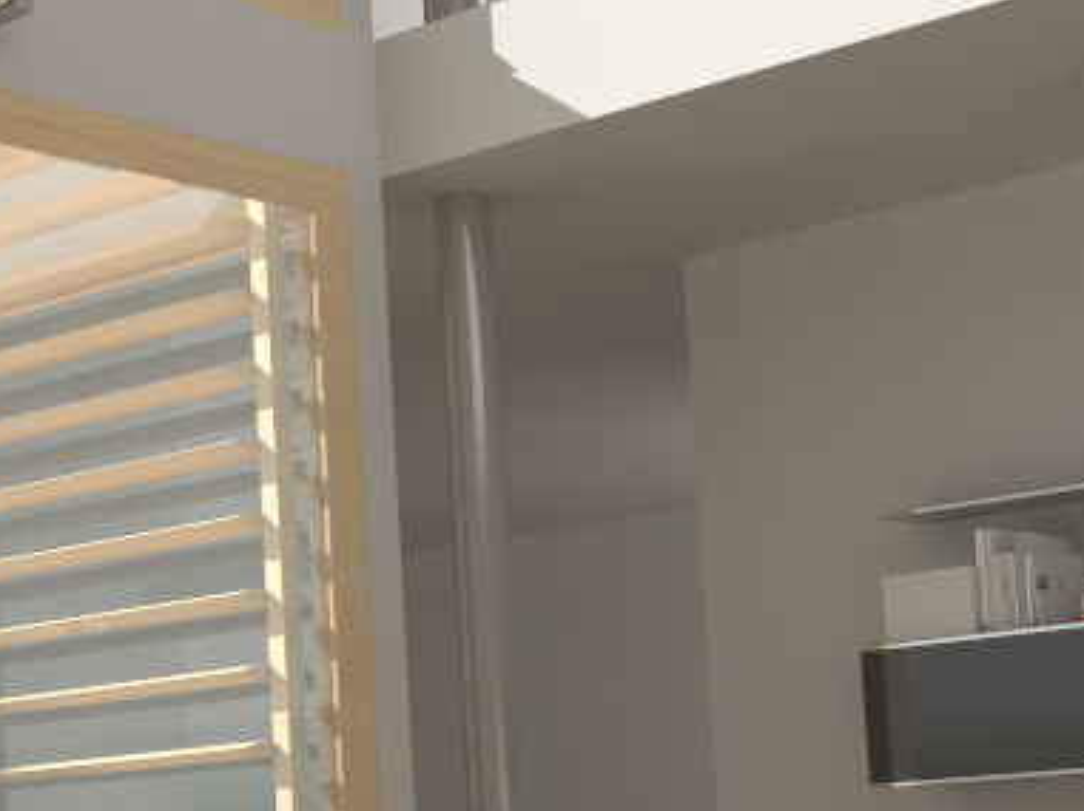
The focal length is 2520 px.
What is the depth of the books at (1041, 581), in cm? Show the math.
Endpoints: (1035, 531), (1043, 625)
True span ≈ 20.3 cm
Span in pixels = √((1043 − 1035)² + (625 − 531)²) = 94 px
Distance from the camera = focal length × true span ÷ span in pixels = 2520 × 20.3 ÷ 94 = 544.2 cm
